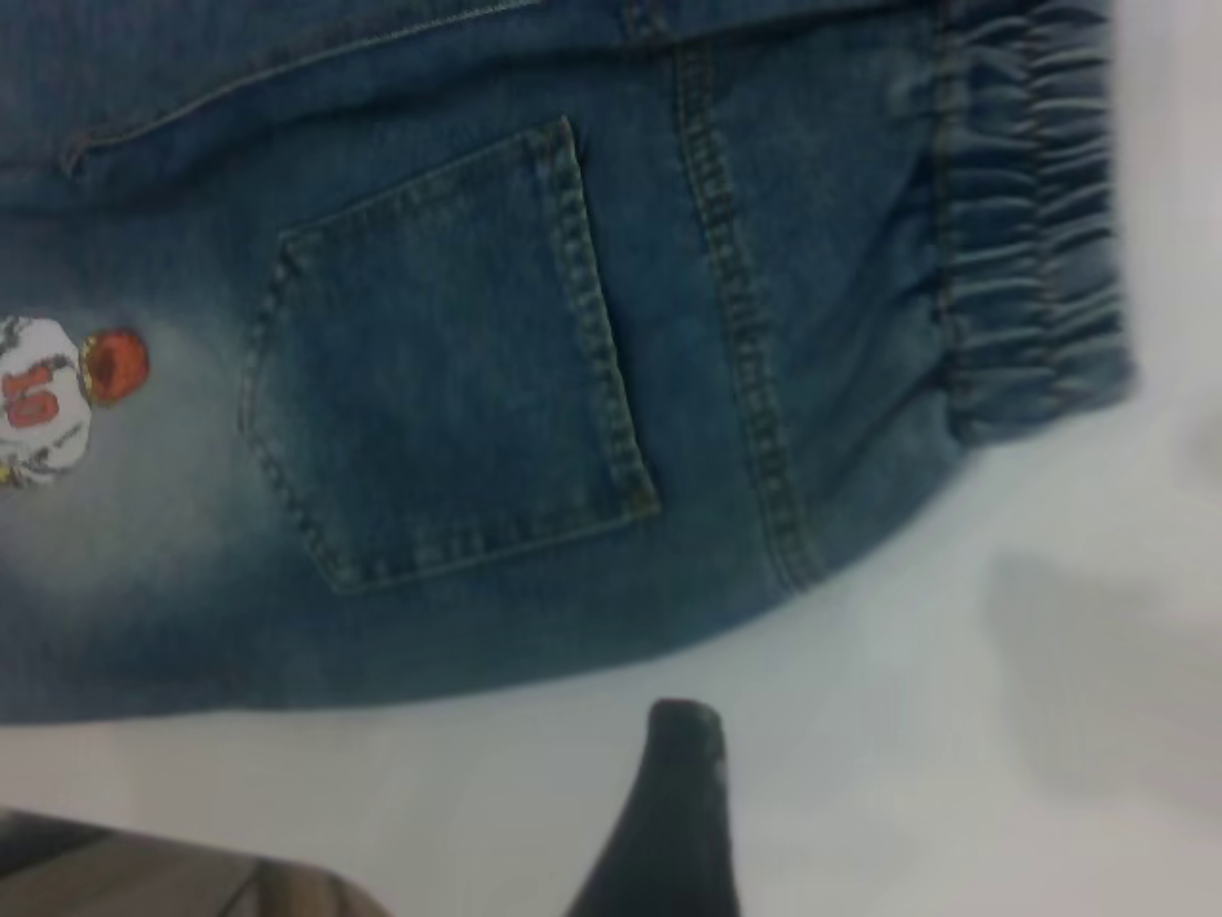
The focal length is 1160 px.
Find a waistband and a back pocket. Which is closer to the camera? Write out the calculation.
Waistband: at (1033, 316), depth ≈ 27.4 cm
Back pocket: at (434, 421), depth ≈ 35.0 cm
Depths: 27.4 < 35.0
Closer: waistband
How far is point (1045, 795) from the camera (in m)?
0.290
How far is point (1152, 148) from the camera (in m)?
0.280
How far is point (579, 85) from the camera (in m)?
0.329
